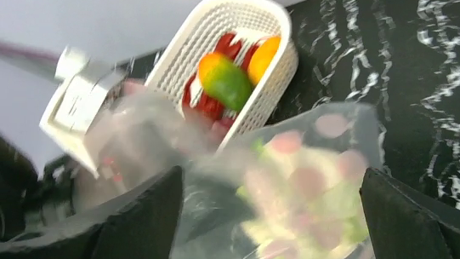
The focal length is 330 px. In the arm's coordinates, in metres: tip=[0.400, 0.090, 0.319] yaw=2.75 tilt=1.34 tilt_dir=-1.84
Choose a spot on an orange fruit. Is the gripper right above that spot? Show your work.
Orange fruit: at (265, 52)
Spot straight below the gripper: (397, 241)
Error right in the picture ≈ -0.138 m
Error up in the picture ≈ 0.280 m
Picture right, in the arm's axes = (cos(yaw), sin(yaw)) = (cos(2.75), sin(2.75)) = (-0.924, 0.382)
Picture up, in the arm's axes = (-sin(yaw), cos(yaw)) = (-0.382, -0.924)
Move = error right · picture right + error up · picture up = -0.138 · (-0.924, 0.382) + 0.280 · (-0.382, -0.924) = (0.021, -0.311) m
Goal = tip + move = (0.400, 0.090) + (0.021, -0.311) = (0.421, -0.221) m
Distance to move = √(0.021² + (-0.311)²) = 0.312 m
Lined up (within 0.02 m)? 0.312 ≥ 0.02, so no
